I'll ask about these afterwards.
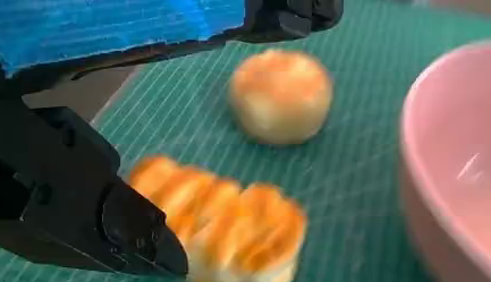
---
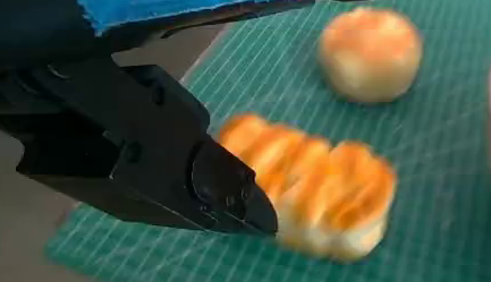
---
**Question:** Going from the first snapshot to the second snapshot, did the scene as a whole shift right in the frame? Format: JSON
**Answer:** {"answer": "yes"}

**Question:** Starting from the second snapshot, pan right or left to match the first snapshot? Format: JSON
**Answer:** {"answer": "right"}

